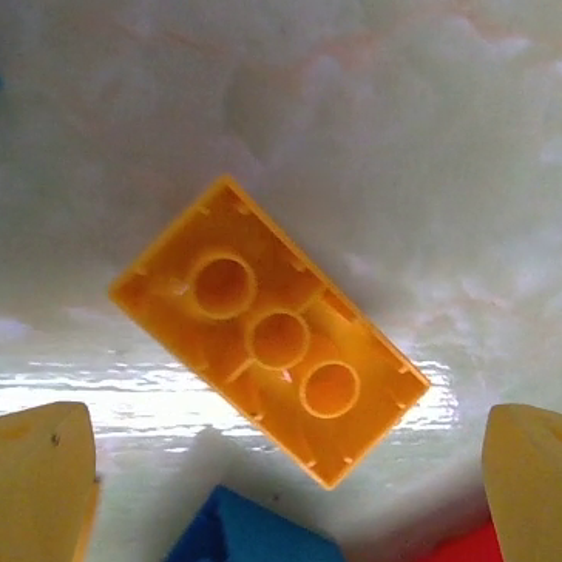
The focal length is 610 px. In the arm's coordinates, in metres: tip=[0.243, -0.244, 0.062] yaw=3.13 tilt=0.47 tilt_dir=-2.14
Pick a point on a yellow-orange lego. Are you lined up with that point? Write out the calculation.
Yellow-orange lego: at (224, 291)
Going straight down, the gripper lands at: (253, 338)
Offset right in the picture ≈ -0.005 m
Offset up in the picture ≈ 0.010 m
Picture right, in the arm's axes = (cos(yaw), sin(yaw)) = (cos(3.13), sin(3.13)) = (-1.000, 0.012)
Picture up, in the arm's axes = (-sin(yaw), cos(yaw)) = (-0.012, -1.000)
Move = offset right × picture right + offset up × picture up = -0.005 × (-1.000, 0.012) + 0.010 × (-0.012, -1.000) = (0.005, -0.010) m
New position = tip + move = (0.243, -0.244) + (0.005, -0.010) = (0.248, -0.254) m
Length of the move = √(0.005² + (-0.010)²) = 0.011 m
Lined up (within 0.02 m)? 0.011 < 0.02, so yes
